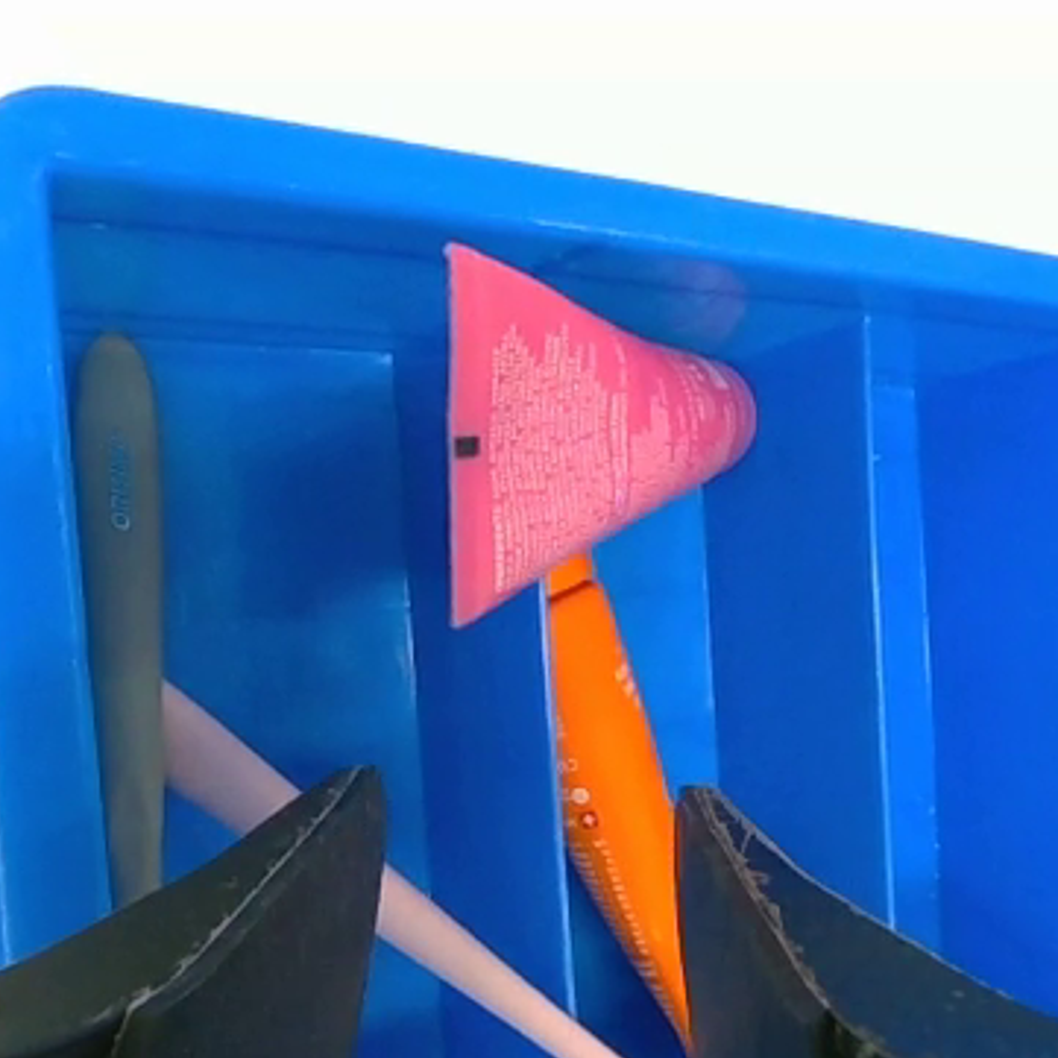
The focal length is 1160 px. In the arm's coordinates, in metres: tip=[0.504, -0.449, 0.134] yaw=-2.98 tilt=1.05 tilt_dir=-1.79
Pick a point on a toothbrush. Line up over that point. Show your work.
Toothbrush: at (212, 769)
Going straight down, the gripper lands at: (257, 773)
Gap right in the picture ≈ -0.018 m
Gap up in the picture ≈ 0.002 m
Picture right, in the arm's axes = (cos(yaw), sin(yaw)) = (cos(-2.98), sin(-2.98)) = (-0.987, -0.161)
Picture up, in the arm's axes = (-sin(yaw), cos(yaw)) = (0.161, -0.987)
Move = gap right * picture right + gap up * picture up = -0.018 * (-0.987, -0.161) + 0.002 * (0.161, -0.987) = (0.018, 0.001) m
New position = tip + move = (0.504, -0.449) + (0.018, 0.001) = (0.522, -0.448) m
Length of the move = sqrt(0.018^2 + 0.001^2) = 0.018 m
Lined up to begin with (within 0.02 m)? 0.018 < 0.02, so yes
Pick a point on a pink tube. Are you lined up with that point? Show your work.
Pink tube: at (578, 426)
Going straight down, the gripper lands at: (257, 773)
Gap right in the picture ≈ 0.015 m
Gap up in the picture ≈ 0.054 m
Picture right, in the arm's axes = (cos(yaw), sin(yaw)) = (cos(-2.98), sin(-2.98)) = (-0.987, -0.161)
Picture up, in the arm's axes = (-sin(yaw), cos(yaw)) = (0.161, -0.987)
Move = gap right * picture right + gap up * picture up = 0.015 * (-0.987, -0.161) + 0.054 * (0.161, -0.987) = (-0.006, -0.056) m
New position = tip + move = (0.504, -0.449) + (-0.006, -0.056) = (0.498, -0.505) m
Length of the move = sqrt((-0.006)^2 + (-0.056)^2) = 0.056 m
Lined up (within 0.02 m)? 0.056 >= 0.02, so no
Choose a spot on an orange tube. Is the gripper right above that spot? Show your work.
Orange tube: at (616, 813)
Going straight down, the gripper lands at: (257, 773)
Gap right in the picture ≈ 0.067 m
Gap up in the picture ≈ -0.008 m
Picture right, in the arm's axes = (cos(yaw), sin(yaw)) = (cos(-2.98), sin(-2.98)) = (-0.987, -0.161)
Picture up, in the arm's axes = (-sin(yaw), cos(yaw)) = (0.161, -0.987)
Move = gap right * picture right + gap up * picture up = 0.067 * (-0.987, -0.161) + (-0.008) * (0.161, -0.987) = (-0.067, -0.003) m
New position = tip + move = (0.504, -0.449) + (-0.067, -0.003) = (0.437, -0.452) m
Length of the move = sqrt((-0.067)^2 + (-0.003)^2) = 0.067 m
Lined up (within 0.02 m)? 0.067 >= 0.02, so no
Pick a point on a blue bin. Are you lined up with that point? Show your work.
Blue bin: at (1009, 631)
Going straight down, the gripper lands at: (257, 773)
Gap right in the picture ≈ 0.196 m
Gap up in the picture ≈ 0.038 m
Picture right, in the arm's axes = (cos(yaw), sin(yaw)) = (cos(-2.98), sin(-2.98)) = (-0.987, -0.161)
Picture up, in the arm's axes = (-sin(yaw), cos(yaw)) = (0.161, -0.987)
Move = gap right * picture right + gap up * picture up = 0.196 * (-0.987, -0.161) + 0.038 * (0.161, -0.987) = (-0.187, -0.069) m
New position = tip + move = (0.504, -0.449) + (-0.187, -0.069) = (0.317, -0.518) m
Length of the move = sqrt((-0.187)^2 + (-0.069)^2) = 0.199 m
Lined up (within 0.02 m)? 0.199 >= 0.02, so no
